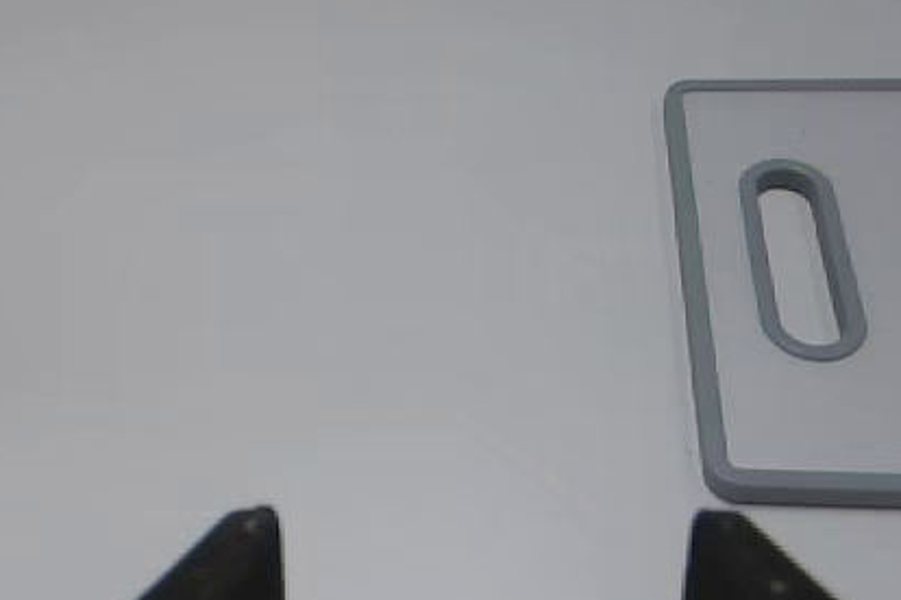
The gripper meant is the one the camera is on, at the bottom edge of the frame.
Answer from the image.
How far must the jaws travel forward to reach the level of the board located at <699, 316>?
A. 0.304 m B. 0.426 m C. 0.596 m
A
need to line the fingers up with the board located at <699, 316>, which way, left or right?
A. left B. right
B
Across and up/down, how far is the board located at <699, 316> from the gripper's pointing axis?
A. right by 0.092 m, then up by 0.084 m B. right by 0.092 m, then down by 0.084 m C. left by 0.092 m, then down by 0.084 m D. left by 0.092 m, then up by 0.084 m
B
